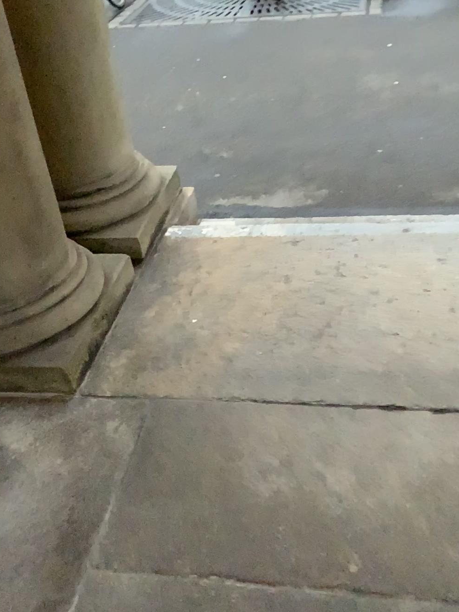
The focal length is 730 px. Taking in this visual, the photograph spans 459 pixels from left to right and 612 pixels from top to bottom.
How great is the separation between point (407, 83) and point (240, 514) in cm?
339

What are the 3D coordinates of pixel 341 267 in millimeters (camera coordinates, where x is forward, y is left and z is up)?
(2397, -367, 125)

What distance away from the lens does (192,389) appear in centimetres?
199

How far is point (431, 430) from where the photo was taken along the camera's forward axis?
69.3 inches

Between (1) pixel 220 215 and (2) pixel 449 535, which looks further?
(1) pixel 220 215

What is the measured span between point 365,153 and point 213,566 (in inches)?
98.7

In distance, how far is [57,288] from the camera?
2.06 metres

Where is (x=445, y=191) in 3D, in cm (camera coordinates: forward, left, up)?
(316, -94, 50)

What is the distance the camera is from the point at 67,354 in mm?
2041

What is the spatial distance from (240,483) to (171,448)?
8.4 inches

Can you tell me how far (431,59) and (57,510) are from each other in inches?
157

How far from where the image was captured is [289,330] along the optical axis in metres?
2.15

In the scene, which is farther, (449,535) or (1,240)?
(1,240)

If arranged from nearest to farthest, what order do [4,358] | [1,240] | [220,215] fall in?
[1,240] < [4,358] < [220,215]

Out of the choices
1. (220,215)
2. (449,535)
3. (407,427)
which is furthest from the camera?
(220,215)

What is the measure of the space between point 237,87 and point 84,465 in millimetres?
3281

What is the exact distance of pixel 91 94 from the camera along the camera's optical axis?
2.37m

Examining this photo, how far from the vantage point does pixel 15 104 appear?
1818 mm

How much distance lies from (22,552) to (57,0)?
5.15 feet

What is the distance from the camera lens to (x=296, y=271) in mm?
2409

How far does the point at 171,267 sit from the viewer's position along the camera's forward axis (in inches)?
99.3

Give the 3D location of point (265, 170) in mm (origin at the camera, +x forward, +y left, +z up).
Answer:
(3519, -173, 654)
